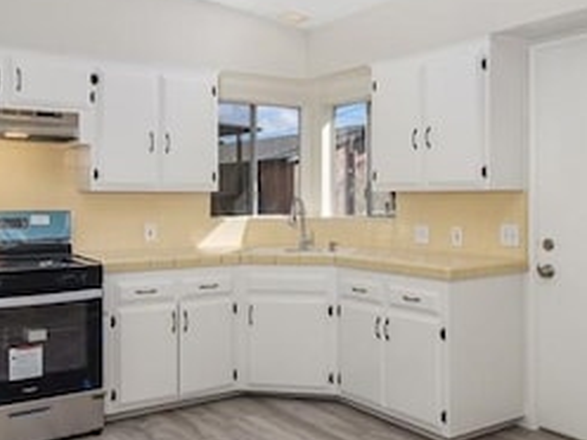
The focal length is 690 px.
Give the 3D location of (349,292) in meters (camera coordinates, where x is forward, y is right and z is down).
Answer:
(4.18, 0.34, 0.43)

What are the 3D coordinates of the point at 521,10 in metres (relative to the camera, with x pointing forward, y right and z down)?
(3.50, 1.18, -1.08)

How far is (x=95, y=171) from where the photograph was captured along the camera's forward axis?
13.5 feet

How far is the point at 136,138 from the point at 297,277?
1320 mm

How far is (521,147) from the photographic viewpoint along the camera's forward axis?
3.88 metres

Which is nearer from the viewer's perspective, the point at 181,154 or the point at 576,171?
the point at 576,171

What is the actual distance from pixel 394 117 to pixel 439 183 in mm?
556

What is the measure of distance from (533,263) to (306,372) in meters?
1.51

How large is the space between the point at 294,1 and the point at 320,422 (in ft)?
8.79

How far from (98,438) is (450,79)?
2.77 meters

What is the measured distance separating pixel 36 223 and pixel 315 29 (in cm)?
243

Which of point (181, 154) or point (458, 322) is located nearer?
point (458, 322)

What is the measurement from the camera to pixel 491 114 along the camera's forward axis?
3735 mm

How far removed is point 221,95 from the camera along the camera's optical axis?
16.2 feet

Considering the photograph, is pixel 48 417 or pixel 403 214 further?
pixel 403 214

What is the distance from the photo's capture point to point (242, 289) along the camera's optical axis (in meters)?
4.37

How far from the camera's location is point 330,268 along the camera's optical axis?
4269 millimetres

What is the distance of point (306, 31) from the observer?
5163 millimetres

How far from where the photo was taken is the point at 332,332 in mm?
4266

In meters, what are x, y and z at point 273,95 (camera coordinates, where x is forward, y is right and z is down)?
(5.12, -0.15, -0.93)

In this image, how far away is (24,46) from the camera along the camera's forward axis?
3.88 meters
